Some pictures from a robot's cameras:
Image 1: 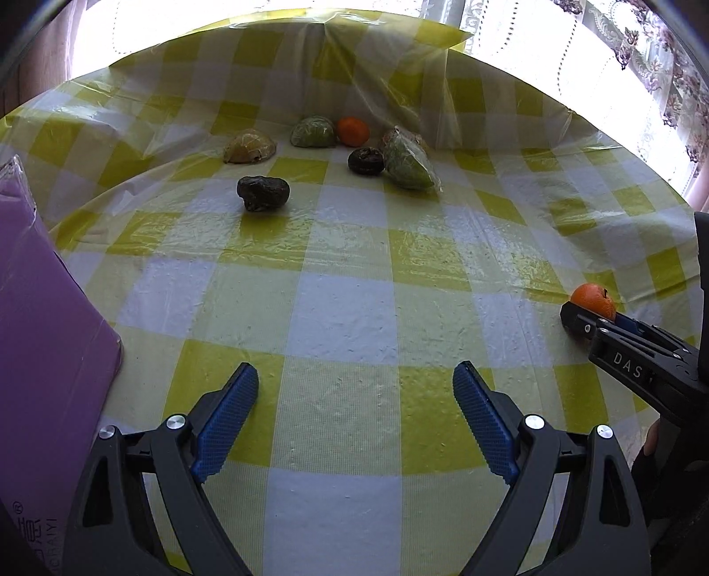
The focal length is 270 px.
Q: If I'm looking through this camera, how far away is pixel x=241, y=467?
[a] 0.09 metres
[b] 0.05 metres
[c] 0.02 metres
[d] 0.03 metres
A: a
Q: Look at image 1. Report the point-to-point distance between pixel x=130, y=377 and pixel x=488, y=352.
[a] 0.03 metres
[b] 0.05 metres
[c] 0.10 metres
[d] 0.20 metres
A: d
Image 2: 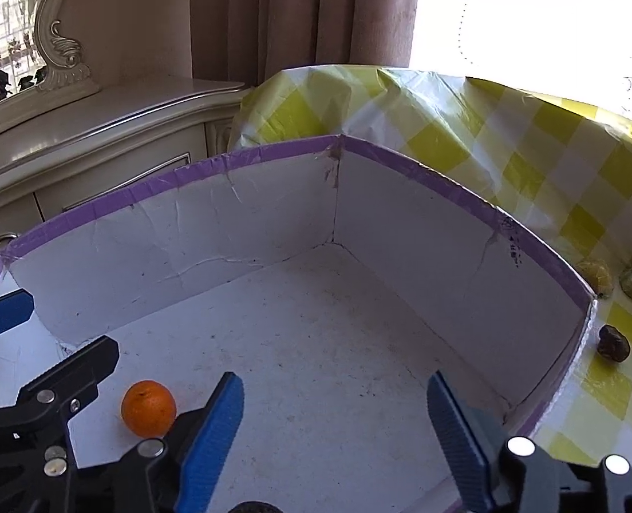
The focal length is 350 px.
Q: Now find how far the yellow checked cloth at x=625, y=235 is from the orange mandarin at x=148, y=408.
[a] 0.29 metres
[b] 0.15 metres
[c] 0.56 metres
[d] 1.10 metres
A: c
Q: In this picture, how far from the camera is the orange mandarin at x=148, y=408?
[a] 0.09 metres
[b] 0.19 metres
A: b
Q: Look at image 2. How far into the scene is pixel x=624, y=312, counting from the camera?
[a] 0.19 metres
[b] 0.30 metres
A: b
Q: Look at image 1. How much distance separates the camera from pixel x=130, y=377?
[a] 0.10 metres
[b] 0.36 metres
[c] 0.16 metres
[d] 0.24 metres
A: a
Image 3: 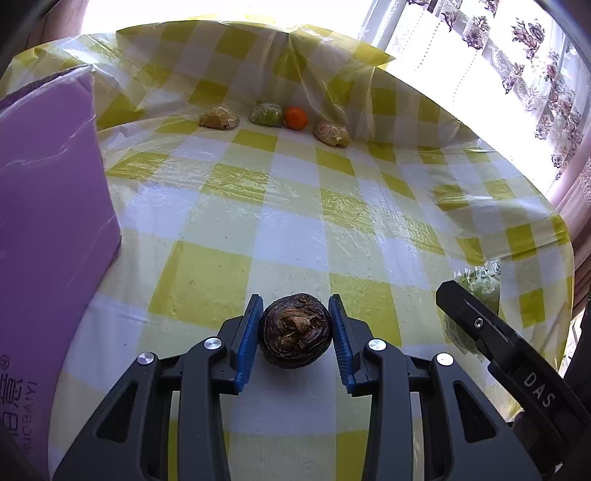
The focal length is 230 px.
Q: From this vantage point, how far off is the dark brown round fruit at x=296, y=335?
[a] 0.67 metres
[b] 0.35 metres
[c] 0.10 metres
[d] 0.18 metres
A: c
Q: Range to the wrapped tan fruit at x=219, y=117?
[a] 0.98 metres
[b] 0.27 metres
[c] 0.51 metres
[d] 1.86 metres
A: b
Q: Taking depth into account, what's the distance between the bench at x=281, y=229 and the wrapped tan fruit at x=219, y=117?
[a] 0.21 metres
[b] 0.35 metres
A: a
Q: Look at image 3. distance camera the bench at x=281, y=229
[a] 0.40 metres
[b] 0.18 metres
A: b
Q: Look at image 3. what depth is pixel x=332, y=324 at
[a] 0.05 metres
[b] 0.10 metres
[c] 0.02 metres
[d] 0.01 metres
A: b
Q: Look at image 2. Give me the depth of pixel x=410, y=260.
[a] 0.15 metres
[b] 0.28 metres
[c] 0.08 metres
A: b
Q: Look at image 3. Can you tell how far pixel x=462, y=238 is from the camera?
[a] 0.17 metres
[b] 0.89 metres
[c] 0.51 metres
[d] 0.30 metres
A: d
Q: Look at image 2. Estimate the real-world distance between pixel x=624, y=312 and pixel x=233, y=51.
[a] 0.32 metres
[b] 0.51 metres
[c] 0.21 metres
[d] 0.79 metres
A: d
